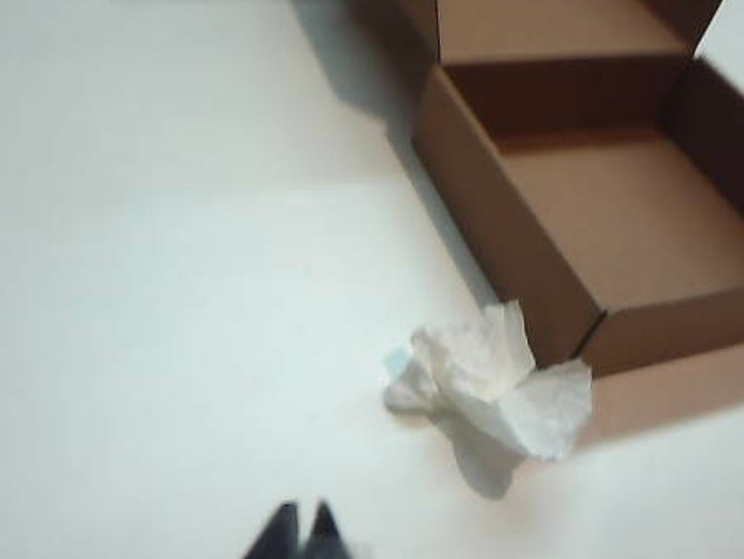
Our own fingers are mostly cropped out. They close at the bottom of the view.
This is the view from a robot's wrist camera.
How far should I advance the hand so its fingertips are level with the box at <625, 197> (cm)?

around 36.5 cm

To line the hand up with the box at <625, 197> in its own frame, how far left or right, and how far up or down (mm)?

right 163 mm, then down 133 mm

